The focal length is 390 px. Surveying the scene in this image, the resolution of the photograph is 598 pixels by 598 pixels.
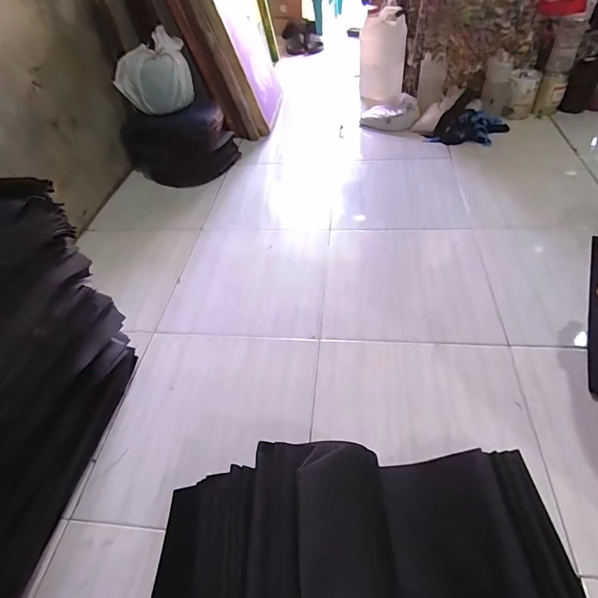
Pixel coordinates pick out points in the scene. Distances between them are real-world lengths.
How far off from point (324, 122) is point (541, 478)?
1441 millimetres

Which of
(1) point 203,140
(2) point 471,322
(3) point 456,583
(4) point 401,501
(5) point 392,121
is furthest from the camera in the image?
(5) point 392,121

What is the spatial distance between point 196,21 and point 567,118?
4.535ft

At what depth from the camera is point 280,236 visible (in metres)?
1.14

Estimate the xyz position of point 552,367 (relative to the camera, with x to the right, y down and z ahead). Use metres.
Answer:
(0.498, 0.135, 0.758)

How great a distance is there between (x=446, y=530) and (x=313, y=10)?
104.24 inches

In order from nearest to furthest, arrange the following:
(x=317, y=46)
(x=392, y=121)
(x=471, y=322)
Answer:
(x=471, y=322) → (x=392, y=121) → (x=317, y=46)

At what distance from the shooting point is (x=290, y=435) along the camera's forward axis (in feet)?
2.37

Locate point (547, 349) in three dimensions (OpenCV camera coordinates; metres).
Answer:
(0.509, 0.102, 0.788)

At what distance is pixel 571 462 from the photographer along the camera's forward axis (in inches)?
25.14

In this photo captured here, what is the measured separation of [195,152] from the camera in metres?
1.30

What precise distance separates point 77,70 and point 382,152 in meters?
0.97

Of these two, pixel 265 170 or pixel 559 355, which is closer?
pixel 559 355

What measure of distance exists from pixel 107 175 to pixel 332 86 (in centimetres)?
114.2

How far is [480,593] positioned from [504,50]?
1.56 metres

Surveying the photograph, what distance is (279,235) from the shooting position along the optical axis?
1.14m

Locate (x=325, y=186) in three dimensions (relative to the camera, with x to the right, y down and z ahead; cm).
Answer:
(8.8, -37.5, 128.0)

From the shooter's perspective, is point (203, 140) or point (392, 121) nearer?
point (203, 140)

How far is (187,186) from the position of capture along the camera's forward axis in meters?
1.33

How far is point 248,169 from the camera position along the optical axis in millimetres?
1393

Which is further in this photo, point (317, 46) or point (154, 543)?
point (317, 46)

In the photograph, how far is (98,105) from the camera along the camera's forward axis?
3.905 feet

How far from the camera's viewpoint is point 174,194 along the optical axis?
1314 millimetres
